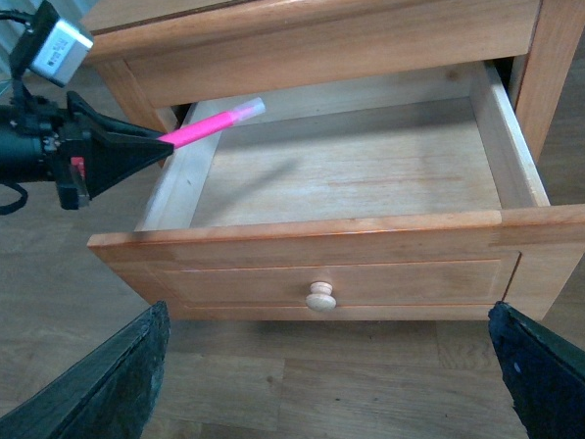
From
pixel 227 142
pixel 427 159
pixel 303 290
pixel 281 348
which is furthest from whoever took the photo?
pixel 281 348

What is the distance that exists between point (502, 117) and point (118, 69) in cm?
37.2

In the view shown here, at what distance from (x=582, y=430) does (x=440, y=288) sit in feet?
0.809

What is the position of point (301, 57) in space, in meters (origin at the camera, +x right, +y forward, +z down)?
(0.008, 0.362, -0.150)

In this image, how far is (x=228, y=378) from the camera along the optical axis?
2.108ft

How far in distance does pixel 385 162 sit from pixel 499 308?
1.200 feet

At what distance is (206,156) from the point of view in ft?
1.648

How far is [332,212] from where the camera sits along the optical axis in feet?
1.381

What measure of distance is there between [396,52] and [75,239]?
2.896ft

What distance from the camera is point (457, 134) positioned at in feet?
1.465

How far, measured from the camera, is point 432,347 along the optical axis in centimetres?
60.0

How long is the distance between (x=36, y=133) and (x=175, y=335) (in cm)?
53.7

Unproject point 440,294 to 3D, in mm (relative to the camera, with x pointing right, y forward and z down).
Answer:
(120, 317, 61)

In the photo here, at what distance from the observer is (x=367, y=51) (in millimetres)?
351

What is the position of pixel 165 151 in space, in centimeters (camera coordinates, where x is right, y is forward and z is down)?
(-10.8, 33.1, -5.8)

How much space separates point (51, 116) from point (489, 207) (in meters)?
0.378

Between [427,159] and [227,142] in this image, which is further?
[227,142]

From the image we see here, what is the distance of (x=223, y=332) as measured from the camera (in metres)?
0.697

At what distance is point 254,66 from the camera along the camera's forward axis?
1.226 ft

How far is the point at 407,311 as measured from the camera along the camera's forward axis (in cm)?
34.6

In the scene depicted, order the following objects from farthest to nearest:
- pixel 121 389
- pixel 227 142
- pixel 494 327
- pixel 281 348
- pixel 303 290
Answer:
pixel 281 348
pixel 227 142
pixel 303 290
pixel 494 327
pixel 121 389

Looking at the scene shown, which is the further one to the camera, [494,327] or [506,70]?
[506,70]

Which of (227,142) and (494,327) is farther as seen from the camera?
(227,142)
